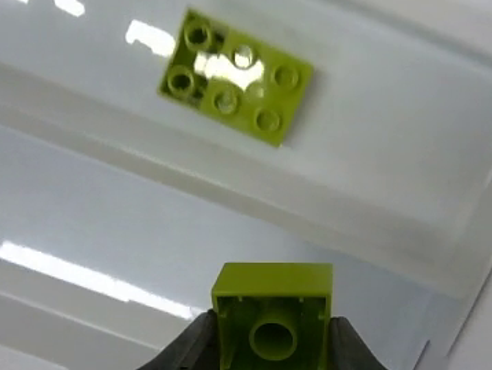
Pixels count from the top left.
Do you know how far the fingertips are from the small lime green square brick seen at (x=272, y=307)?
Answer: 0.009 metres
